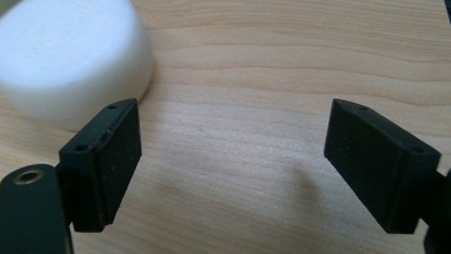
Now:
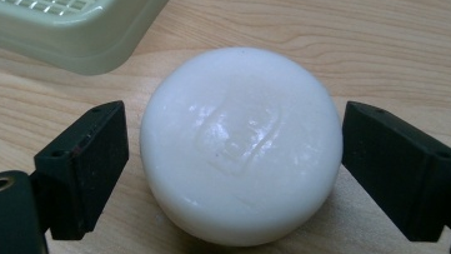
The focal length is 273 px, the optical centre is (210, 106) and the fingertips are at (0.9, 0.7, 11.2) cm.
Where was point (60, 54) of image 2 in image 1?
out of view
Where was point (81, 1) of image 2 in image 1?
out of view
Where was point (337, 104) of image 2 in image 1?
[181, 32]
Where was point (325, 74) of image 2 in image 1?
[175, 13]
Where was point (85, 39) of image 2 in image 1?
out of view
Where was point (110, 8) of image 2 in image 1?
out of view
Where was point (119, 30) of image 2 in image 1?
out of view
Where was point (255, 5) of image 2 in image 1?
out of view
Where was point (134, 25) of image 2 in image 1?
out of view
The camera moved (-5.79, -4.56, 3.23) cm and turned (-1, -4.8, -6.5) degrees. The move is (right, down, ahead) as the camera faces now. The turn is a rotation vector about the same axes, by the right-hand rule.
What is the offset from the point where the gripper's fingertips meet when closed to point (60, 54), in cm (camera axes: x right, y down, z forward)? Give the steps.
Same point in image 1: out of view, so can't triangulate
Depth by eye: about 13.1 cm
Right of the camera = (x - centre x) * depth / focal length = (60 - 210) * 13.1 / 273 = -7.2 cm
Down from the camera = (y - centre y) * depth / focal length = (54 - 106) * 13.1 / 273 = -2.5 cm
Offset = (right, down, depth) - fingertips = (-7.2, -2.5, 13.1) - (0.9, 0.7, 11.2) = (-8.1, -3.2, 1.9) cm
If I closed now, would that point be between the fingertips? no
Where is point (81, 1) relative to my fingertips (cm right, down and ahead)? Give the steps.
Same point in image 1: out of view, so can't triangulate
Depth by eye: about 14.8 cm
Right of the camera = (x - centre x) * depth / focal length = (81 - 210) * 14.8 / 273 = -7.0 cm
Down from the camera = (y - centre y) * depth / focal length = (1 - 106) * 14.8 / 273 = -5.7 cm
Offset = (right, down, depth) - fingertips = (-7.0, -5.7, 14.8) - (0.9, 0.7, 11.2) = (-7.9, -6.4, 3.6) cm
If I closed now, would that point be between the fingertips? no
